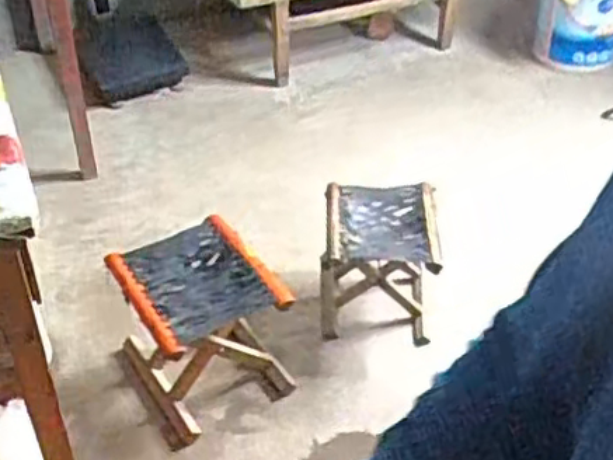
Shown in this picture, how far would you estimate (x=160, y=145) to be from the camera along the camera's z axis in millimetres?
2315

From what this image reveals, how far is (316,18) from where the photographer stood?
8.234ft

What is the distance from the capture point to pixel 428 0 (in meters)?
2.65

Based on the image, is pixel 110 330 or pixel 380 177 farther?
pixel 380 177

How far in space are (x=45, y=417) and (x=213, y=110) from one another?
50.48 inches

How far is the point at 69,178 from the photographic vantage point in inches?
91.11

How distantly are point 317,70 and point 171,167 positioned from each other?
584 mm

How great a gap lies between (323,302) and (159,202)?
21.79 inches

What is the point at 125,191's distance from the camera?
7.244 ft

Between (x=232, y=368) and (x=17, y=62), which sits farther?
(x=17, y=62)

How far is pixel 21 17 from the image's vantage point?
2.37 metres

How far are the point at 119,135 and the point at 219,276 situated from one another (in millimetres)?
877

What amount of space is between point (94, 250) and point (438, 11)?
1322mm

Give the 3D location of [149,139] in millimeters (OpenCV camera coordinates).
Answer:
(-454, -261, 2400)

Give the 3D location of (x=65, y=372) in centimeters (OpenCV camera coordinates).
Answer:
(-52.8, 31.2, 178.8)

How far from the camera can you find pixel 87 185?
221.7 cm

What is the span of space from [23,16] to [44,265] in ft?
2.60

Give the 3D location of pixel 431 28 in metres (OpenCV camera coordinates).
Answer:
(0.384, -0.624, 2.670)

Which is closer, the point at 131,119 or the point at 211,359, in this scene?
the point at 211,359

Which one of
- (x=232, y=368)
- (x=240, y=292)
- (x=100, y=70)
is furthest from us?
(x=100, y=70)

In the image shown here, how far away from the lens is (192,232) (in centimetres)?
174.7

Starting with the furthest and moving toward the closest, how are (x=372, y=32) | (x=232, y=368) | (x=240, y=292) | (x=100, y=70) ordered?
1. (x=372, y=32)
2. (x=100, y=70)
3. (x=232, y=368)
4. (x=240, y=292)

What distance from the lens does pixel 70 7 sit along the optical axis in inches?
94.16
